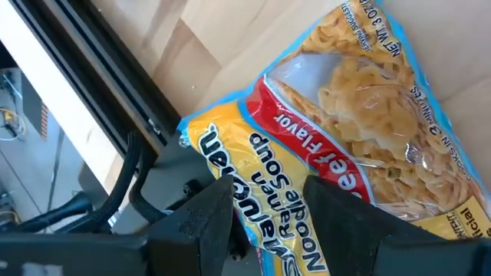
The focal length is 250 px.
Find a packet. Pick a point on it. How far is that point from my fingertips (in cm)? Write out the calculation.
Where the fingertips would meet: at (270, 184), depth ≈ 11.0 cm
Packet: at (336, 118), depth ≈ 9.9 cm
Ahead = object depth - fingertip depth = 9.9 - 11.0 = -1.1 cm
Right of the fingertips ≈ 2.5 cm
Down from the fingertips ≈ -2.8 cm
Straight-line distance = √(ahead² + right² + down²) = √((-1.1)² + 2.5² + (-2.8)²) = 3.9 cm
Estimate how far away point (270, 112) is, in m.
0.104
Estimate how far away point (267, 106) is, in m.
0.105
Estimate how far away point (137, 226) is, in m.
0.207
